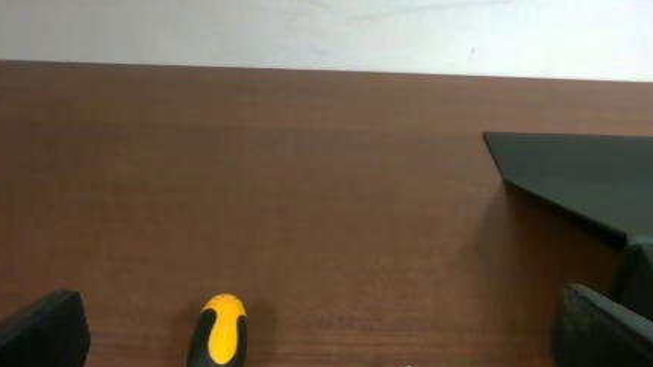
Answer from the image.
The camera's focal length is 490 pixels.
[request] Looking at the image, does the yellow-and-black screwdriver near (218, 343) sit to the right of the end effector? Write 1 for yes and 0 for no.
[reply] 0
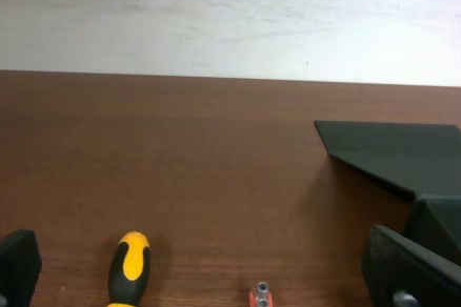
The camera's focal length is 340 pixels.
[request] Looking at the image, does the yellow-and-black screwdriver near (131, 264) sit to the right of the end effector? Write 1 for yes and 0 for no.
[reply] 0
